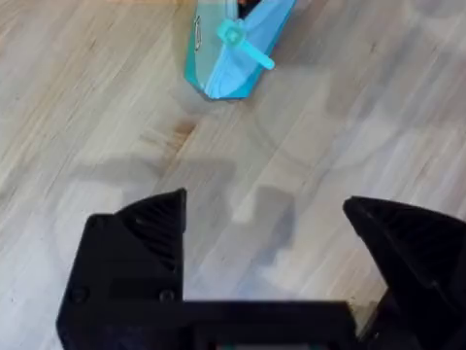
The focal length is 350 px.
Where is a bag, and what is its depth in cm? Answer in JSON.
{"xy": [236, 30], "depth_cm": 30.6}
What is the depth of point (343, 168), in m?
0.41
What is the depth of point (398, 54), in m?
0.42
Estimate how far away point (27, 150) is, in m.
0.39
